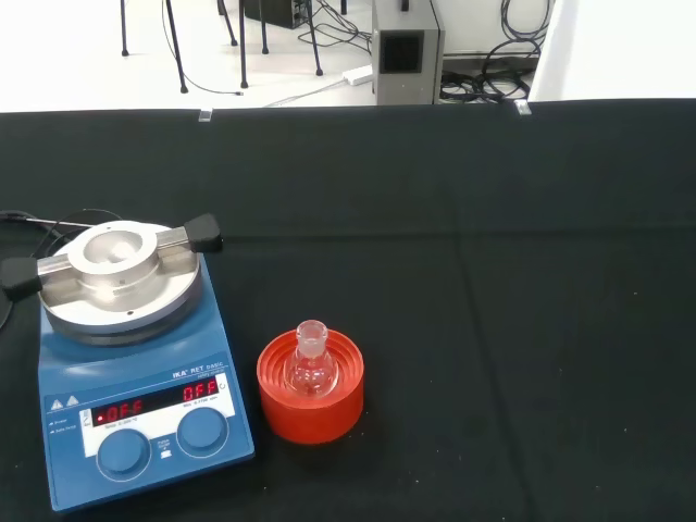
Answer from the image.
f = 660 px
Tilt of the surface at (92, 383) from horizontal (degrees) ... 15 degrees
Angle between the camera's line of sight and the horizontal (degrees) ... 40 degrees
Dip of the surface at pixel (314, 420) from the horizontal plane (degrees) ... 89 degrees
